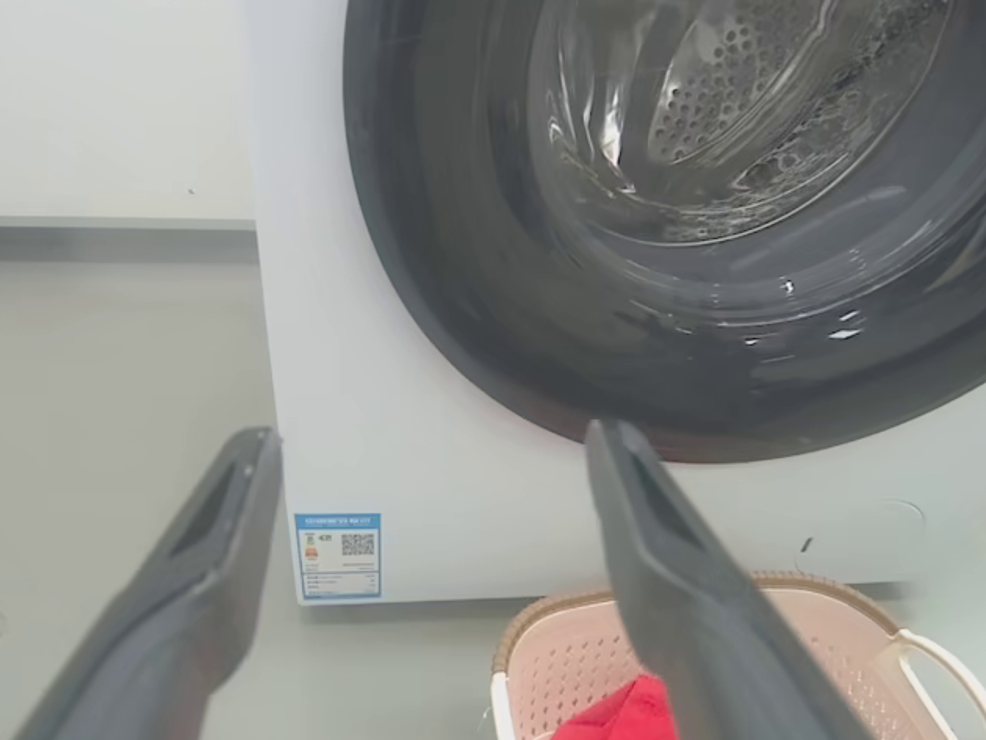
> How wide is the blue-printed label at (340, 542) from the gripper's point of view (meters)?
0.067 meters, roughly.
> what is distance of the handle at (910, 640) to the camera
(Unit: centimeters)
That's 51.4 centimeters.
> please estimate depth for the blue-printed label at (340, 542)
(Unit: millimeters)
Around 618 millimeters.
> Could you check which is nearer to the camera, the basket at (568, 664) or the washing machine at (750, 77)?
Pretty sure it's the washing machine.
